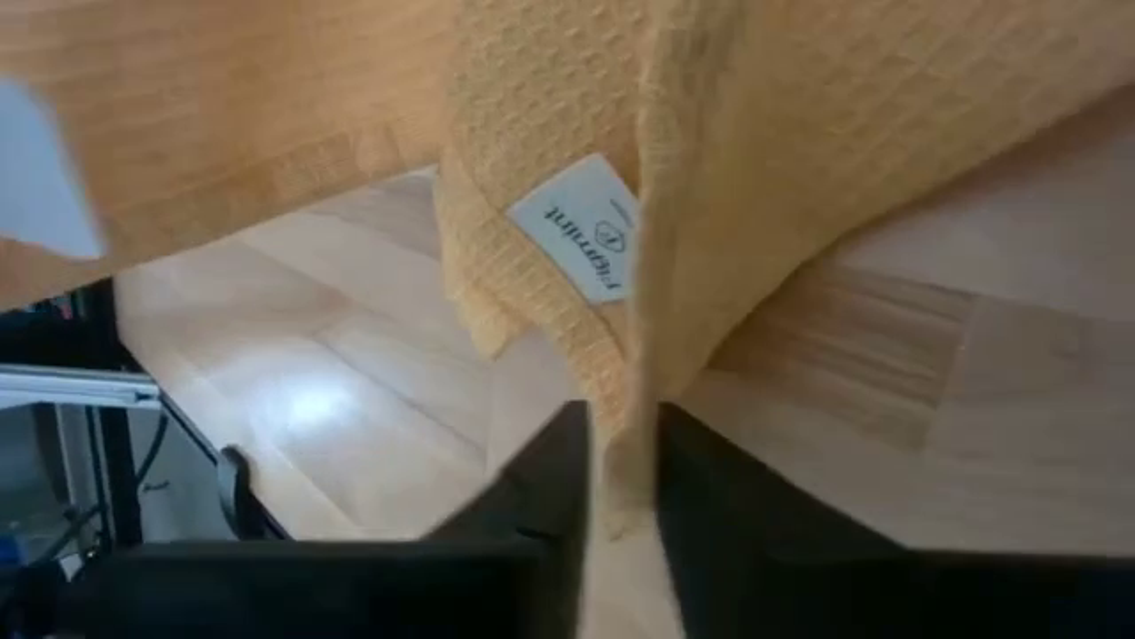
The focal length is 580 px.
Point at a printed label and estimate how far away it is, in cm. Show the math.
Pixel: (582, 231)
Edges: (548, 180), (630, 264)
Apparent span = √((630 - 548)² + (264 - 180)²) = 117 px
Actual span ≈ 2.1 cm
Distance from the camera = focal length · actual span / apparent span = 580 · 2.1 / 117 = 10.4 cm
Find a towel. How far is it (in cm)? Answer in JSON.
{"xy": [712, 196], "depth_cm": 9.4}
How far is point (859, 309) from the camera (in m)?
0.09
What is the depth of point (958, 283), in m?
0.08
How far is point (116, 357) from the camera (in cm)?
46.8
